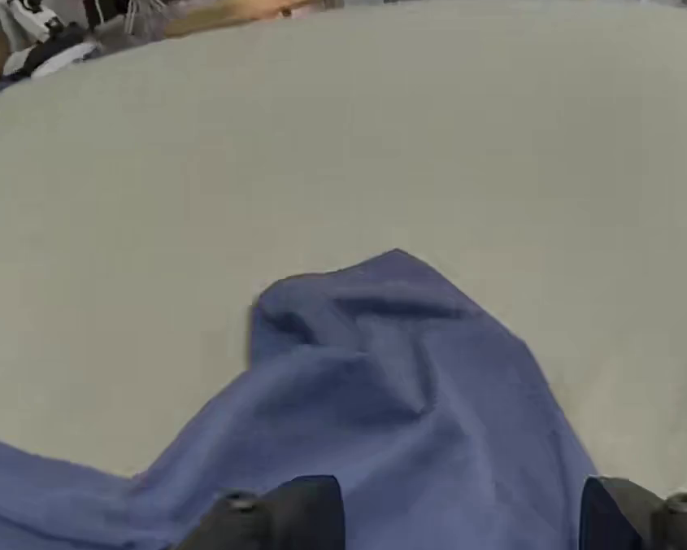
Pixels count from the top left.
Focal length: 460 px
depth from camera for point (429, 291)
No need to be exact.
230 millimeters
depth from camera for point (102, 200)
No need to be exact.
414 millimeters
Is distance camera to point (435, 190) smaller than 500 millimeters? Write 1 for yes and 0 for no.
1
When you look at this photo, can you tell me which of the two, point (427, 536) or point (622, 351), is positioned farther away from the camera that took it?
point (622, 351)
